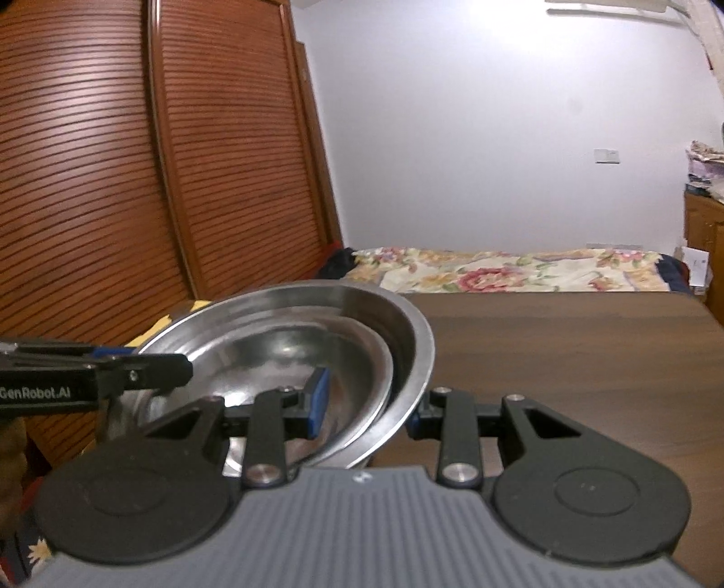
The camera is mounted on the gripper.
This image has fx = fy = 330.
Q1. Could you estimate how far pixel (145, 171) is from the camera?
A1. 74cm.

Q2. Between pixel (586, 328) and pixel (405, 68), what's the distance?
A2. 214cm.

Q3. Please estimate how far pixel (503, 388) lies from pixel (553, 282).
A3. 97cm.

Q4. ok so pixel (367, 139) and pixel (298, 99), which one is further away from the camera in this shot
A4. Pixel (367, 139).

